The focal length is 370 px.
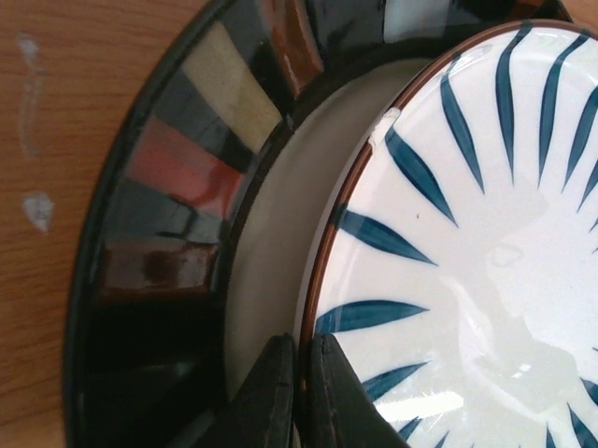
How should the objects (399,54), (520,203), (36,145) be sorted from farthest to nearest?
(520,203) → (399,54) → (36,145)

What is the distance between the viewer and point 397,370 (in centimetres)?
11.6

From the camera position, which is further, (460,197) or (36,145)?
(460,197)

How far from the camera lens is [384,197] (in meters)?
0.108

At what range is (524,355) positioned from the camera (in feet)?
0.489

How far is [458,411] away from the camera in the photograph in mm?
132

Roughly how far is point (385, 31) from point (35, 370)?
126 millimetres

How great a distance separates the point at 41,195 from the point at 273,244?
5.6cm

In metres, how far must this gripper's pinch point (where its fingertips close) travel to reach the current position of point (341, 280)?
0.024

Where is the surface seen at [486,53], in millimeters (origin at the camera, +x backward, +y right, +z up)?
(-118, 62, 56)

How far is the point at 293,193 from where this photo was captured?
103 millimetres

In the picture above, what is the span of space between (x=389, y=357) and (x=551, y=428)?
0.335 ft

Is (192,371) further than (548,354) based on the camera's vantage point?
No

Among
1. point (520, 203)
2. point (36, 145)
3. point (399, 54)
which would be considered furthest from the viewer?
point (520, 203)

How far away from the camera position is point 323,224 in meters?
0.095

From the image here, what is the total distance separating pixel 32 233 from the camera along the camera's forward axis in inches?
3.15

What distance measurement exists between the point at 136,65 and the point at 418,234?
0.093m

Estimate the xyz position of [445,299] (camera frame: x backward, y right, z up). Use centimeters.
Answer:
(-12.6, 5.2, -2.6)

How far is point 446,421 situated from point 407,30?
0.132 meters

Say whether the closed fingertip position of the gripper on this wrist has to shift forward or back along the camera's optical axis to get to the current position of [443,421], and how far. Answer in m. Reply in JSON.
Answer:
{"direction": "forward", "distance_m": 0.033}

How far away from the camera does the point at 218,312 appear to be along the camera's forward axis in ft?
0.310

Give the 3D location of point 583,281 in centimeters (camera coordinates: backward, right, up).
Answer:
(-15.8, 12.6, -2.5)

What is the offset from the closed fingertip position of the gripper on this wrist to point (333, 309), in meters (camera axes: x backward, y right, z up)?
(-0.006, 0.009, 0.011)

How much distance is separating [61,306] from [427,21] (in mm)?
128

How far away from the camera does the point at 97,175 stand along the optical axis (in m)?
0.085

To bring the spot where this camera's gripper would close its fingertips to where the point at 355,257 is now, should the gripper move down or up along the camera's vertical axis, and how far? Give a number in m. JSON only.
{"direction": "up", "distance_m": 0.026}

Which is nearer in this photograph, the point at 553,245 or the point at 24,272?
the point at 24,272
